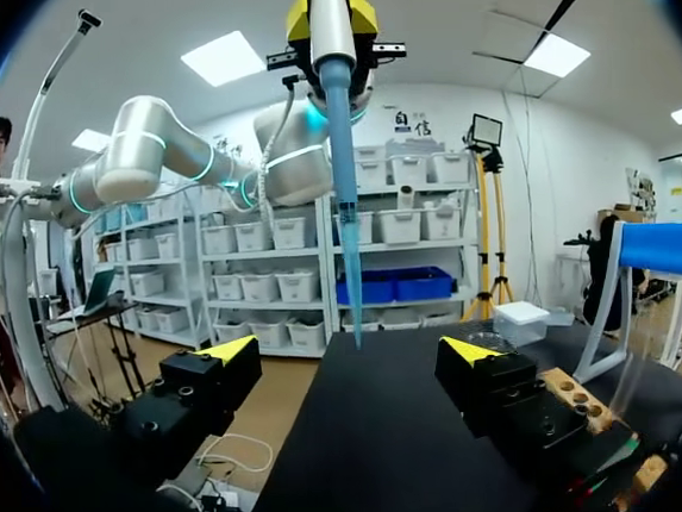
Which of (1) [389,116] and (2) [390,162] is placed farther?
(1) [389,116]

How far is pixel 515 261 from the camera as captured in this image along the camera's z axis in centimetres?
211.0

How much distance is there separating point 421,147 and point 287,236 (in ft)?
4.955

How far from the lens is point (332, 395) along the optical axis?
1.269ft

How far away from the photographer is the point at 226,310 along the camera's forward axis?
7.843ft

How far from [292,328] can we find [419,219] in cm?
130.5

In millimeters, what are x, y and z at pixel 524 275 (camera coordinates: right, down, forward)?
(1900, 213, 2104)

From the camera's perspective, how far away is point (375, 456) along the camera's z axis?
0.772ft

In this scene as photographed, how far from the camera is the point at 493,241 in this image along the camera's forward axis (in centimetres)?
211.4

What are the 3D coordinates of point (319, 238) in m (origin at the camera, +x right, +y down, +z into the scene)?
(-0.159, -0.128, 1.853)

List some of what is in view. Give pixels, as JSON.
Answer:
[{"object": "rack", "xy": [570, 397]}]

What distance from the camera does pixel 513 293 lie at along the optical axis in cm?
213.7

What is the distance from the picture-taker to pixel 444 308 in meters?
2.156

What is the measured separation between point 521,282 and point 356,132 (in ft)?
7.522

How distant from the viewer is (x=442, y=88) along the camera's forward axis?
6.796 feet

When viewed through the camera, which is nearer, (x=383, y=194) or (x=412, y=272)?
(x=383, y=194)

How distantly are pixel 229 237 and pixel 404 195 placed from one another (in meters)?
1.451
